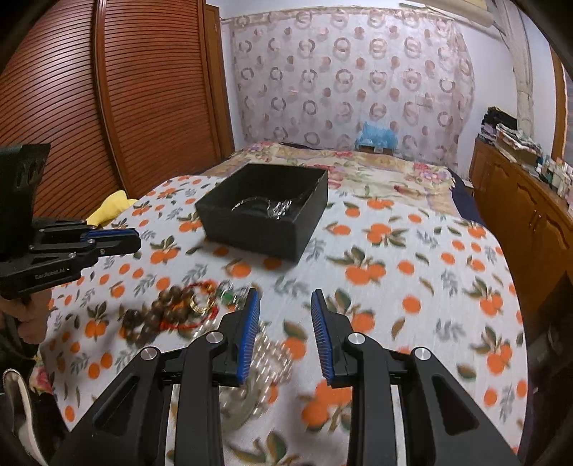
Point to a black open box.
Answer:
(265, 212)

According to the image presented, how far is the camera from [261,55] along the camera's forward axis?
1573 mm

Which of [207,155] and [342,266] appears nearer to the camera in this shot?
[342,266]

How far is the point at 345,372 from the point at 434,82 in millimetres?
2192

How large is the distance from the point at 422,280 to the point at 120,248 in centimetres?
29.7

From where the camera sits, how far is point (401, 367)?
0.223 ft

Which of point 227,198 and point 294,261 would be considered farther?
point 227,198

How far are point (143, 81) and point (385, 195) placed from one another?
126.3 cm

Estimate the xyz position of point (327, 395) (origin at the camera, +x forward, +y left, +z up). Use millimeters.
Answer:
(133, -31, -114)

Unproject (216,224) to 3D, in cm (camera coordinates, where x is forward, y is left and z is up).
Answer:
(24.9, 8.1, 2.1)

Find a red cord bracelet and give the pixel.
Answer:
(201, 305)

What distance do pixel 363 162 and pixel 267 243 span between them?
1.183 meters

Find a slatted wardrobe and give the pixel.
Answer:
(107,90)

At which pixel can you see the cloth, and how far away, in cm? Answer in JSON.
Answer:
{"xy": [412, 287], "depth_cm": 19.7}

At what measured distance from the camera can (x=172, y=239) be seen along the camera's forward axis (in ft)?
0.949

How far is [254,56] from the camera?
1.596 meters

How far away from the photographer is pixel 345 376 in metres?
0.068

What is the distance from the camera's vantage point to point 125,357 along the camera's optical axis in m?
0.152

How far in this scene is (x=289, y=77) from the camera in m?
1.673

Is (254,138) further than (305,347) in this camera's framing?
Yes

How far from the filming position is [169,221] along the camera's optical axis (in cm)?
32.6
